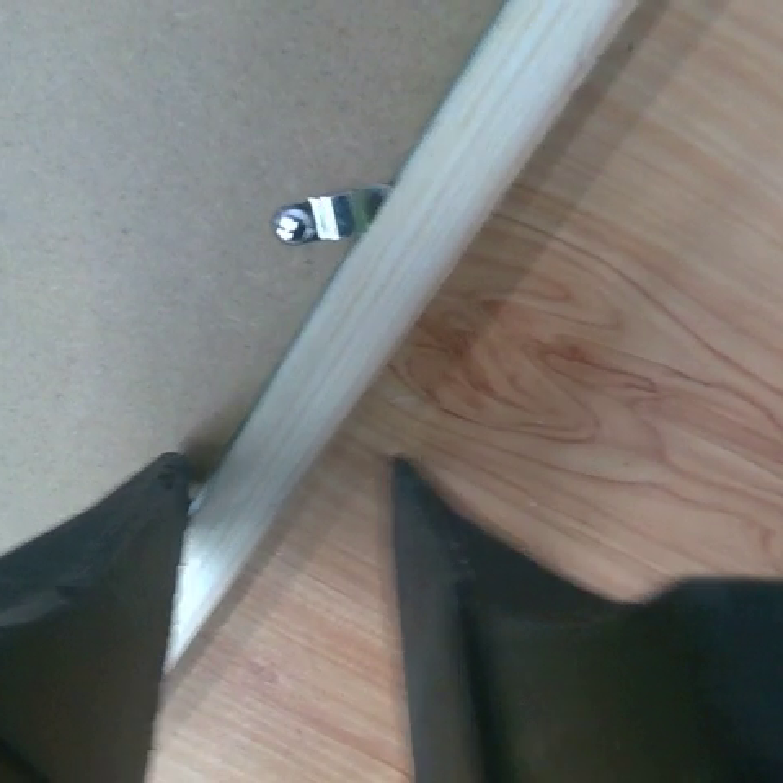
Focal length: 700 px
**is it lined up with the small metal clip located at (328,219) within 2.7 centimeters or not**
No.

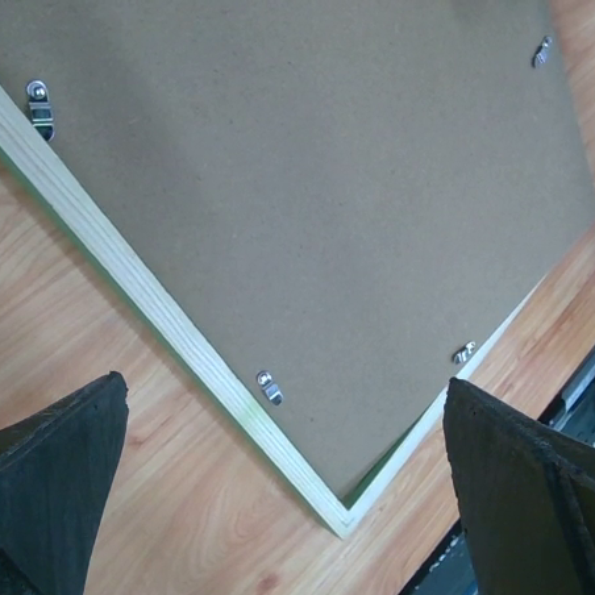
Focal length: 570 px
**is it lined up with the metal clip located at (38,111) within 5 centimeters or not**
No.

